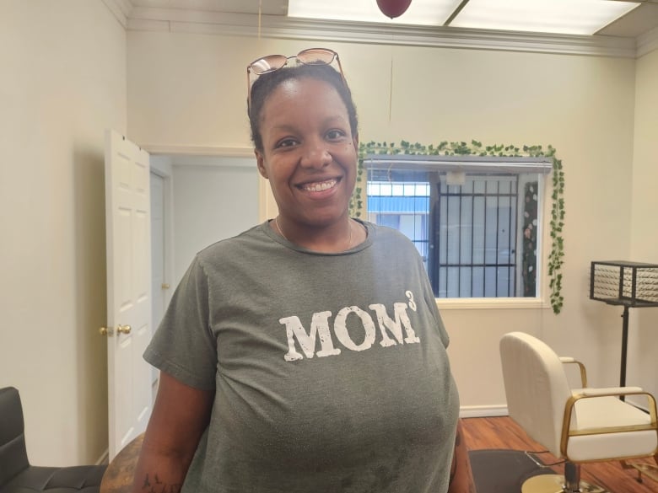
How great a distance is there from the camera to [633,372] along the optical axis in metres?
3.15

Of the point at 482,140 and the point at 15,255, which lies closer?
the point at 15,255

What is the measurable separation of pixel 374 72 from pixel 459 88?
1.96 feet

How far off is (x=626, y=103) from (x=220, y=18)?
9.30ft

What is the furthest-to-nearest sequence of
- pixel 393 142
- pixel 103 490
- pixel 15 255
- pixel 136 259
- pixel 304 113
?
pixel 393 142 > pixel 136 259 > pixel 15 255 > pixel 103 490 > pixel 304 113

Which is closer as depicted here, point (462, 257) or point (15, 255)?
point (15, 255)

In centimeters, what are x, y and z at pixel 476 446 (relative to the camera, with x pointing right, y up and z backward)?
(88, -120, -266)

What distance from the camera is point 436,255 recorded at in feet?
10.4

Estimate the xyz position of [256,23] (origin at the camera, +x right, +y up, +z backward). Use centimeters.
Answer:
(-44, 134, -265)

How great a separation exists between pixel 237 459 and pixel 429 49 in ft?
9.71

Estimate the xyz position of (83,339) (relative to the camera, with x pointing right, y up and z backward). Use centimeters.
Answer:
(-121, -46, -219)

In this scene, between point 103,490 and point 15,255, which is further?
point 15,255

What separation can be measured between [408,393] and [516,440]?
2.58m

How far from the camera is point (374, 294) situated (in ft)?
2.09

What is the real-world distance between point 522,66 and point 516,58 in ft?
0.22

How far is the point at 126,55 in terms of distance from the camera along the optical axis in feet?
8.83

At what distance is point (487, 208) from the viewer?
321 cm

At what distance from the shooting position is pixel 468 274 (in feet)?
10.5

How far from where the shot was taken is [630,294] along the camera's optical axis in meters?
2.82

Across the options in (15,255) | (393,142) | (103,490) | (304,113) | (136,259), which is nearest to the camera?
(304,113)

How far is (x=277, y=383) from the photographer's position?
564 millimetres

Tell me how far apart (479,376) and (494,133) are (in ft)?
5.54

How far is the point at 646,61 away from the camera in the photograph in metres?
3.06
